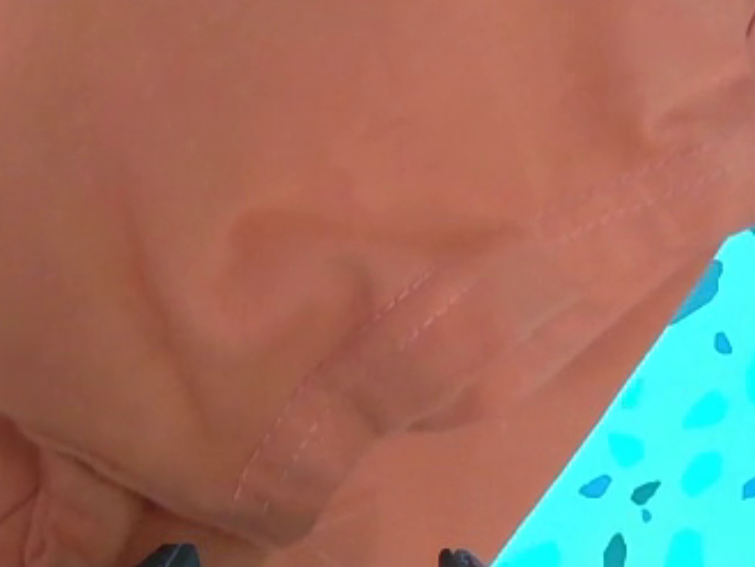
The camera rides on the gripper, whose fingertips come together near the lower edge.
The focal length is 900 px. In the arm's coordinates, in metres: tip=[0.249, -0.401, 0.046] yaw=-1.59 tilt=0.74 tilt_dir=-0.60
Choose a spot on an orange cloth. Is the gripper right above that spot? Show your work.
Orange cloth: pixel (83, 205)
Spot straight below the gripper: (280, 530)
Offset right in the image ≈ -0.030 m
Offset up in the image ≈ 0.056 m
Image right, in the arm's axes = (cos(yaw), sin(yaw)) = (cos(-1.59), sin(-1.59)) = (-0.019, -1.000)
Image up, in the arm's axes = (-sin(yaw), cos(yaw)) = (1.000, -0.019)
Move = offset right × image right + offset up × image up = -0.030 × (-0.019, -1.000) + 0.056 × (1.000, -0.019) = (0.057, 0.029) m
Goal = tip + move = (0.249, -0.401) + (0.057, 0.029) = (0.306, -0.372) m
Length of the move = √(0.057² + 0.029²) = 0.064 m
Lined up (within 0.02 m)? 0.064 ≥ 0.02, so no
